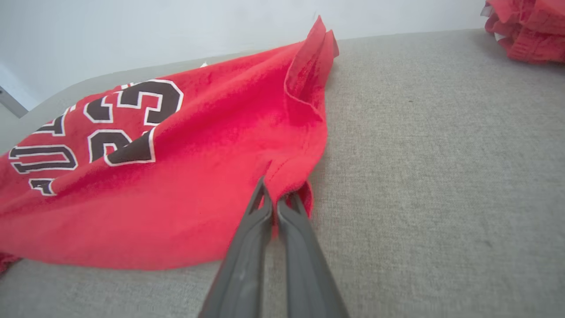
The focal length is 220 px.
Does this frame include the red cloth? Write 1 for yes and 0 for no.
1
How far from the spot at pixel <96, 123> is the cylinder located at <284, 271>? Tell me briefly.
I can't find the cylinder in this picture.
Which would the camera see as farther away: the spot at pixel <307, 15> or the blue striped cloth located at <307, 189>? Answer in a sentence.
I can't answer that: there isn't a blue striped cloth in the photo.
